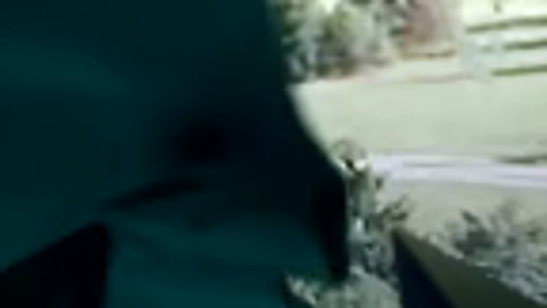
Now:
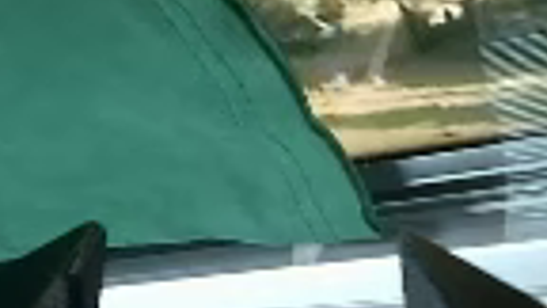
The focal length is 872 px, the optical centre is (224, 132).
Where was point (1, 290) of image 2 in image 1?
on the gripper
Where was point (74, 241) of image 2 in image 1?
on the gripper
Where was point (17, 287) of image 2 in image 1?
on the gripper
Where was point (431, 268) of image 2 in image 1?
on the gripper
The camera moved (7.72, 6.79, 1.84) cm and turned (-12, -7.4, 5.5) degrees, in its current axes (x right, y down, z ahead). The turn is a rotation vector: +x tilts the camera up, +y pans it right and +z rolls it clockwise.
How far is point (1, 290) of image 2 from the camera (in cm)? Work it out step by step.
Same point in image 1: it moves with the camera, so can't triangulate
Depth ≈ 13.0 cm
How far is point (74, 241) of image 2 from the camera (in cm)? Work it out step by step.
Same point in image 1: it moves with the camera, so can't triangulate
Depth ≈ 15.4 cm
